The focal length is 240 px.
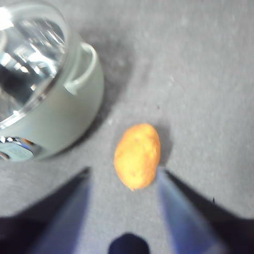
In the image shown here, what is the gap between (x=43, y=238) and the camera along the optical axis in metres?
0.072

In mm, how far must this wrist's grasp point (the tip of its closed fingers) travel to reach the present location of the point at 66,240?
50

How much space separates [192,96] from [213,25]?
147 millimetres

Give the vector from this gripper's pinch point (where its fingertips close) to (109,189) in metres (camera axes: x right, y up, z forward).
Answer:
(-0.027, -0.072, 0.238)

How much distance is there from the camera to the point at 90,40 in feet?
1.690

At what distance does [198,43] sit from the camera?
0.422 m

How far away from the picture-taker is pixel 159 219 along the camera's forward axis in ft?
1.089

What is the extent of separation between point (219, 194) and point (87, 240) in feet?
0.657

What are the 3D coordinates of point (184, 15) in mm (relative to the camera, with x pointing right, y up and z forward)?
(111, 215, 459)

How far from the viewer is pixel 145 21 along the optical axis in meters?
0.486

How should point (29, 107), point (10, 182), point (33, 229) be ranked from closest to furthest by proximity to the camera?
1. point (33, 229)
2. point (29, 107)
3. point (10, 182)

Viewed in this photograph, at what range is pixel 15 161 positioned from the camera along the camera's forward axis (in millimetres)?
375

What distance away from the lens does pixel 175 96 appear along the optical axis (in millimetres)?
397

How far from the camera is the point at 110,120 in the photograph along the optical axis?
0.420 meters

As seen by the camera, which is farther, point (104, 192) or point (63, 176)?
point (63, 176)

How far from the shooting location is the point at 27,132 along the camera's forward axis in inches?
12.82

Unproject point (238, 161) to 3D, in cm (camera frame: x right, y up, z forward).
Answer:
(15.2, -4.7, 32.8)

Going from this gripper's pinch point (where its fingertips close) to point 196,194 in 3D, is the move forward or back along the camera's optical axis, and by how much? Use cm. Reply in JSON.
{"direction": "back", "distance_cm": 3.6}

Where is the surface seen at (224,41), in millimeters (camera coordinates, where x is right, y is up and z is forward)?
(166, 144, 406)

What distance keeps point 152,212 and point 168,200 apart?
243mm

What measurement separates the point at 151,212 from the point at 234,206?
0.109 metres

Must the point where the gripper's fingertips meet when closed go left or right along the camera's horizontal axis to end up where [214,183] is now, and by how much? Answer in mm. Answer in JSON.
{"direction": "right", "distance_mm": 121}

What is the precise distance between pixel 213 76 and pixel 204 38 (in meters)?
0.082

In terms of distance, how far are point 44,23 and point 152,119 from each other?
239 mm

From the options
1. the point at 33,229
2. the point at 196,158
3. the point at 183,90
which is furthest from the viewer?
the point at 183,90

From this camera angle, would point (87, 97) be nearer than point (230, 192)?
No

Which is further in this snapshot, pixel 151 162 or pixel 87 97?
pixel 87 97
